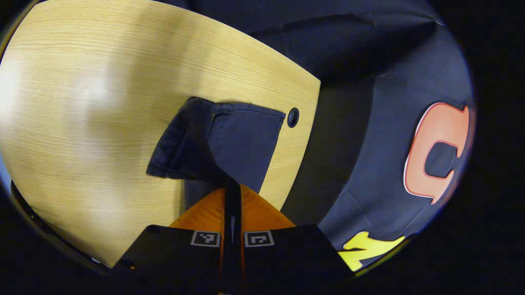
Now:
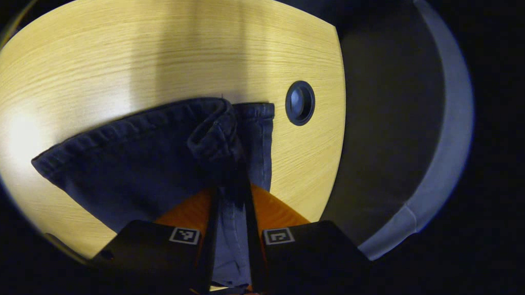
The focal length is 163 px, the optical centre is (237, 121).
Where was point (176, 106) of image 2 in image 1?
[263, 110]
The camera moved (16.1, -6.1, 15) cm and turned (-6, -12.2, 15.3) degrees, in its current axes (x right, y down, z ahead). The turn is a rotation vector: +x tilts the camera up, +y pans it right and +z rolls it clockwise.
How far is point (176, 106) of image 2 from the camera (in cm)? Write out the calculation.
Match in image 1: (263, 110)
Lens distortion: small
Without the rotation = (263, 110) rotated by (6, 12.2, -15.3) degrees = (294, 80)
Parallax in x = 294 - 176 = 118 px
Pixels from centre = 294 - 237 = 57 px
Depth = (focal length * move right - pixels from centre * move ahead) / parallax = (163 * 16.1 - 57 * 15) / 118 = (2624.3 - 855) / 118 = 1769.3 / 118 = 15.0 cm
